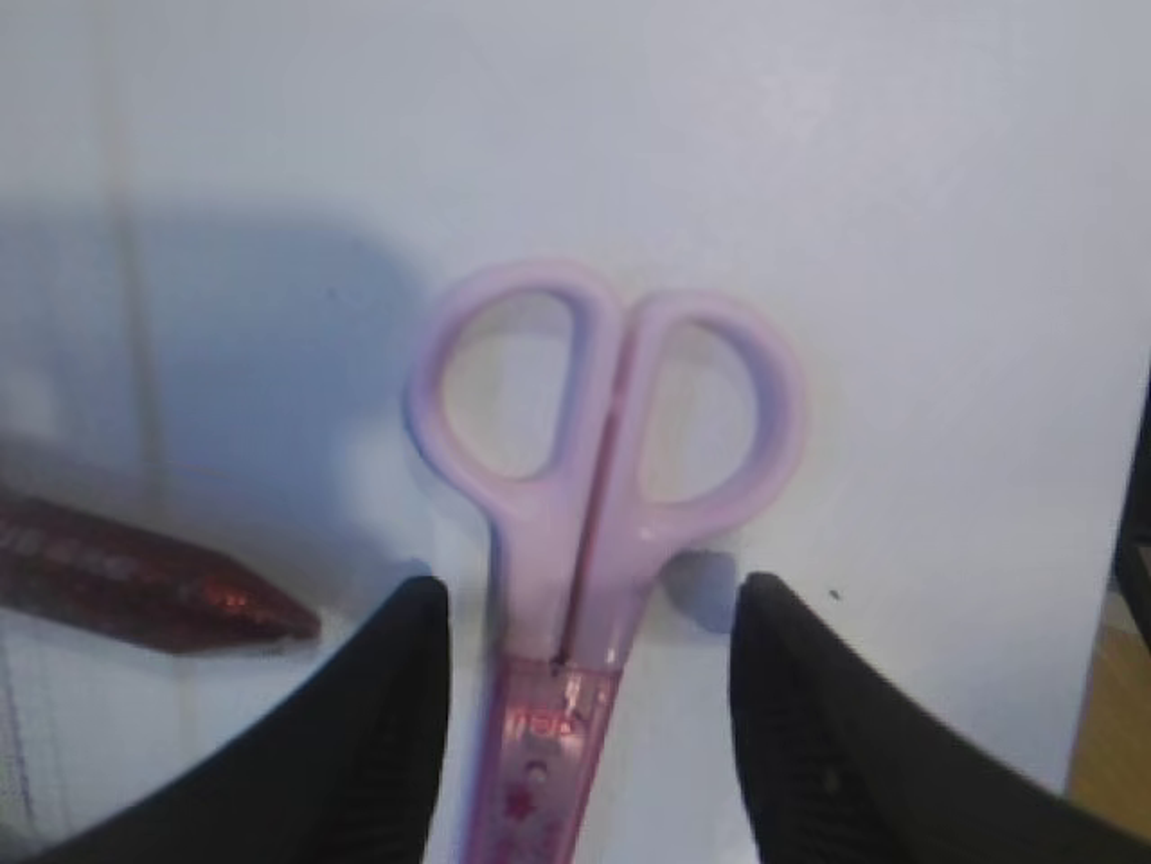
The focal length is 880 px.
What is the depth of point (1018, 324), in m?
0.123
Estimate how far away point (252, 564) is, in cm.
12.2
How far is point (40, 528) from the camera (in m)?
0.110
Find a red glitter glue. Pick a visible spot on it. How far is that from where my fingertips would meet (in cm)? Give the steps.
Where the fingertips would meet: at (592, 636), depth ≈ 12.0 cm
Red glitter glue: at (126, 576), depth ≈ 11.1 cm
Ahead = object depth − fingertip depth = 11.1 − 12.0 = -0.9 cm
Right of the fingertips ≈ -5.8 cm
Down from the fingertips ≈ -1.0 cm
Total distance = √(ahead² + right² + down²) = √((-0.9)² + (-5.8)² + (-1.0)²) = 6.0 cm
